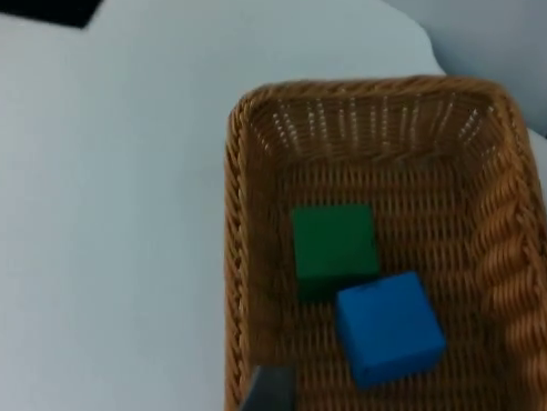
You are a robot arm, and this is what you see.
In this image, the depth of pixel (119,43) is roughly 57.0 centimeters.
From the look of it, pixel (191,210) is 49.7 centimeters from the camera.
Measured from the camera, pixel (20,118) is 53.9 centimeters away.
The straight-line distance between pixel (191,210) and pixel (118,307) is 8.7 centimeters.
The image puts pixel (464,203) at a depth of 47.7 centimeters.
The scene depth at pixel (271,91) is 46.2 centimeters.
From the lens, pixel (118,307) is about 46.6 centimeters away.
